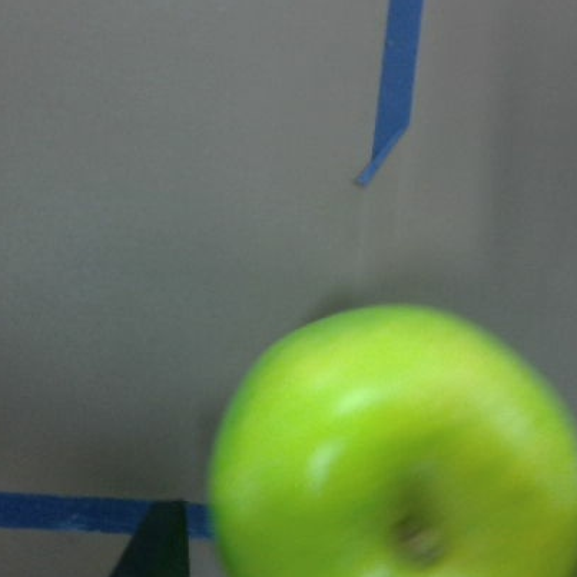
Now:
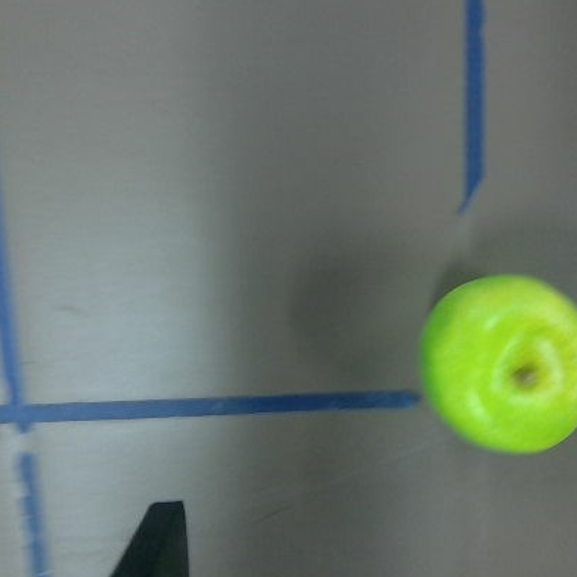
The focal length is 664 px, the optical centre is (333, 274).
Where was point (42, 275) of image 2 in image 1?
out of view
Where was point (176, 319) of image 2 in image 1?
out of view
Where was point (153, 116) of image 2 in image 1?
out of view
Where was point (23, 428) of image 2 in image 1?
out of view
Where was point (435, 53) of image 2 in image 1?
out of view
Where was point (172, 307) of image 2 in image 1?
out of view
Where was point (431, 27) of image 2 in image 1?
out of view
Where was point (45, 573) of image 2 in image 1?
out of view
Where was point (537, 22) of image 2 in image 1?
out of view
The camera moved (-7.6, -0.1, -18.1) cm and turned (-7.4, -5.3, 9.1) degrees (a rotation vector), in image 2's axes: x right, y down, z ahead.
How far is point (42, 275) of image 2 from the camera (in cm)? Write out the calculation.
In image 1: out of view, so can't triangulate
Estimated depth ≈ 36.1 cm
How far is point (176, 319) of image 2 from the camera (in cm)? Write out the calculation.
In image 1: out of view, so can't triangulate
Estimated depth ≈ 36.9 cm
